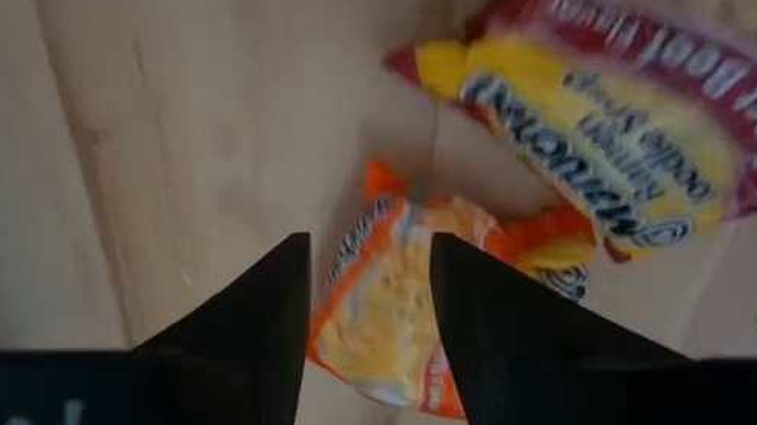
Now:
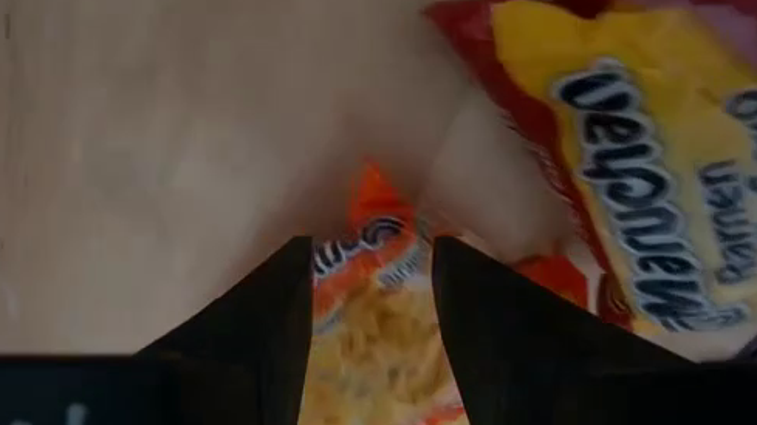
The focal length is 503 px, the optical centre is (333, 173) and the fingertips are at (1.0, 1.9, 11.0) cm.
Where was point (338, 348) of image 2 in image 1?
[380, 284]
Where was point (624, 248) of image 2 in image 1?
[570, 188]
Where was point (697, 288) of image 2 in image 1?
[630, 210]
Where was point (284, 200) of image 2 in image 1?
[341, 193]
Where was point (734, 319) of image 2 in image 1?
[681, 230]
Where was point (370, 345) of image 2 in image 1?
[400, 280]
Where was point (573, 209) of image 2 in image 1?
[526, 166]
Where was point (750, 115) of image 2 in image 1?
[580, 86]
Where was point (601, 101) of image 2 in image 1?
[492, 95]
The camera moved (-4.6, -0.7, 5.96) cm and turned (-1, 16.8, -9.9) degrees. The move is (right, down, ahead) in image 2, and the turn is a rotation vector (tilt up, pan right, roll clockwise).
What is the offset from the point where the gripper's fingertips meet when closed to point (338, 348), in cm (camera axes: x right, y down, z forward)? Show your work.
Same point in image 1: (380, 284)
Lens distortion: small
Corrected for the turn = (380, 284) rotated by (1, -16.8, 9.9) degrees = (212, 271)
Parallax in x = 212 − 338 = -126 px
Pixels from centre = 212 − 333 = -121 px
Depth = (focal length × move right − pixels from centre × move ahead) / parallax = (503 × (-4.6) − (-121) × 5.96) / (-126) = (-2313.8 − (-721.16)) / (-126) = -1592.64 / (-126) = 12.6 cm
Right of the camera = (x − centre x) × depth / focal length = (338 − 333) × 12.6 / 503 = 0.1 cm
Down from the camera = (y − centre y) × depth / focal length = (348 − 173) × 12.6 / 503 = 4.4 cm
Offset = (right, down, depth) − fingertips = (0.1, 4.4, 12.6) − (1.0, 1.9, 11.0) = (-0.9, 2.5, 1.6) cm
Would the fingertips close on that exact spot? no
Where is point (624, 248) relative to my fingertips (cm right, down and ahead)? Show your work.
Same point in image 1: (570, 188)
Lens distortion: small
Corrected for the turn = (570, 188) rotated by (1, -16.8, 9.9) degrees = (403, 203)
Parallax in x = 403 − 624 = -221 px
Pixels from centre = 403 − 333 = 70 px
Depth = (focal length × move right − pixels from centre × move ahead) / parallax = (503 × (-4.6) − 70 × 5.96) / (-221) = (-2313.8 − 417.2) / (-221) = -2731 / (-221) = 12.4 cm
Right of the camera = (x − centre x) × depth / focal length = (624 − 333) × 12.4 / 503 = 7.2 cm
Down from the camera = (y − centre y) × depth / focal length = (248 − 173) × 12.4 / 503 = 1.8 cm
Offset = (right, down, depth) − fingertips = (7.2, 1.8, 12.4) − (1.0, 1.9, 11.0) = (6.2, -0.1, 1.4) cm
Would the fingertips close on that exact spot? no
